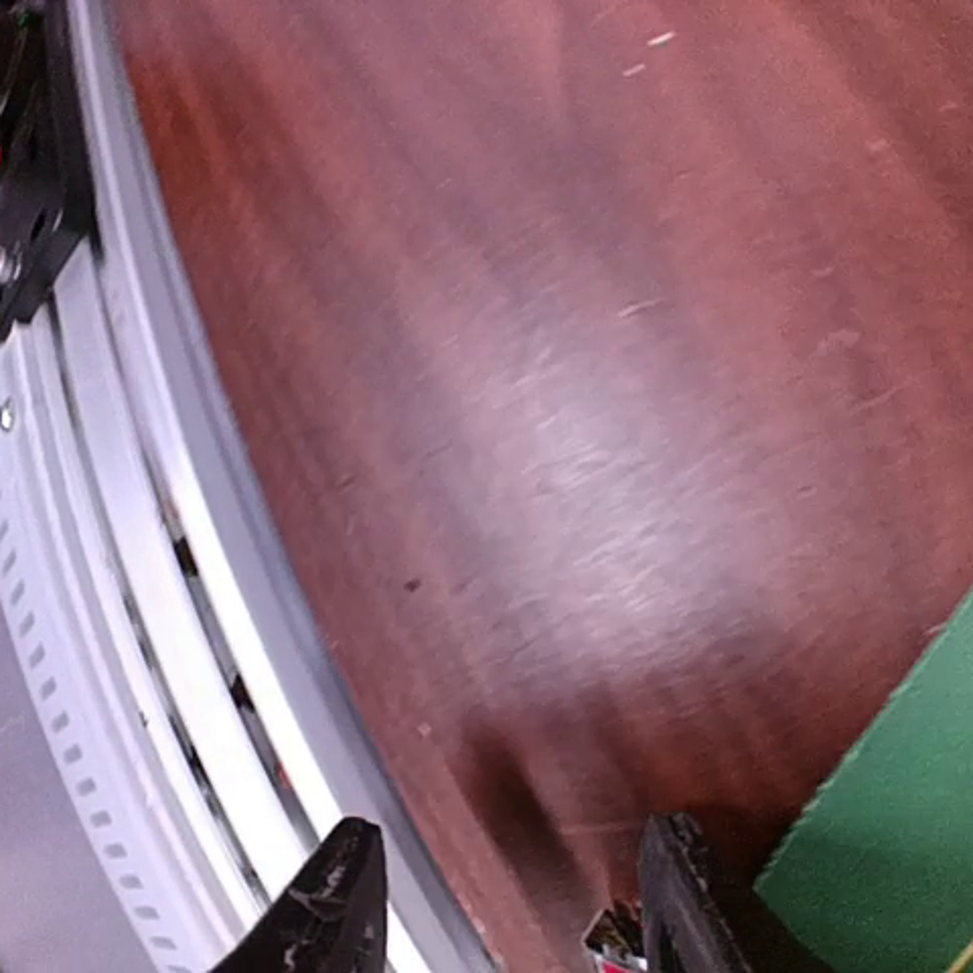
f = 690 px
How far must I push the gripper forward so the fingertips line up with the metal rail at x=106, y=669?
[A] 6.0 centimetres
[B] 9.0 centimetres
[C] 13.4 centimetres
A

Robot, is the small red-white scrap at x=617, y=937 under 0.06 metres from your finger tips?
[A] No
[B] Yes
B

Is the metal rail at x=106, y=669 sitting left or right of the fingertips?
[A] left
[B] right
A

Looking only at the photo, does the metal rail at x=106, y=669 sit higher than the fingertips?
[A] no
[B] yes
B

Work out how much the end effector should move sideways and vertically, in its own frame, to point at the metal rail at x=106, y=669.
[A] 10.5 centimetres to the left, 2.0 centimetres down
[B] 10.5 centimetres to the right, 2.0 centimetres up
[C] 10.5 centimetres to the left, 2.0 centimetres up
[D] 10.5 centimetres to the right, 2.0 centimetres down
A

